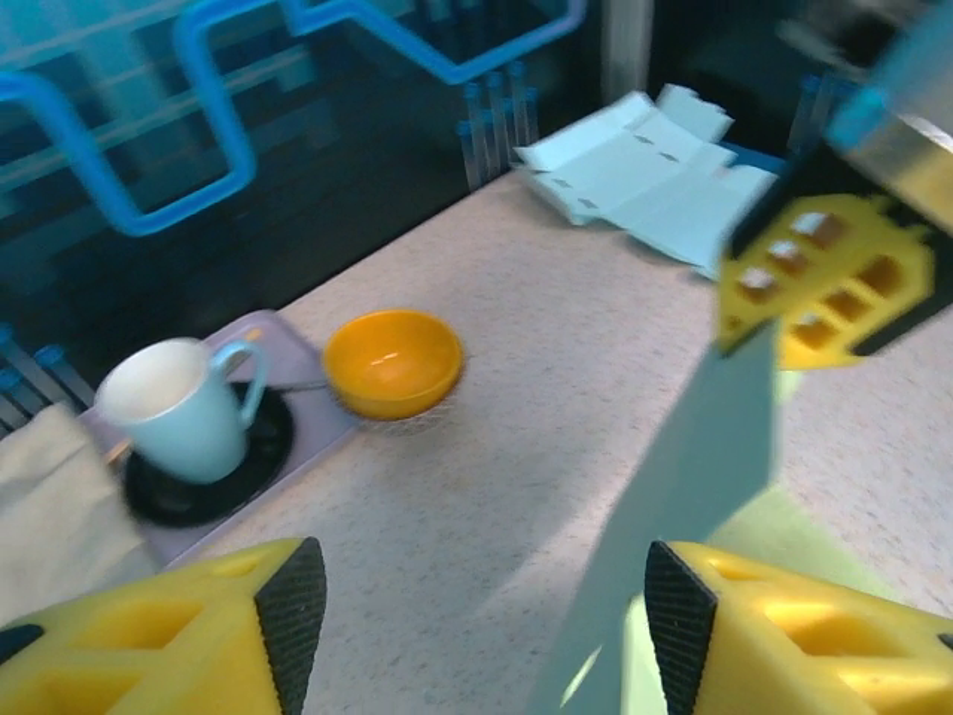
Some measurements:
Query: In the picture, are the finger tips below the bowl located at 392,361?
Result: Yes.
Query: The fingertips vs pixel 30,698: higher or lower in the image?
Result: The fingertips are higher in the image.
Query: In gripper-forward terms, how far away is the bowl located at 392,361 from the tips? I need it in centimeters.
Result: 38 cm.
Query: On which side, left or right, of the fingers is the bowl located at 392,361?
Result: Going by the photo, left.
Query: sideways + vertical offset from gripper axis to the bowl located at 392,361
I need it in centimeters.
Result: You'd move 8 cm to the left and 16 cm down.
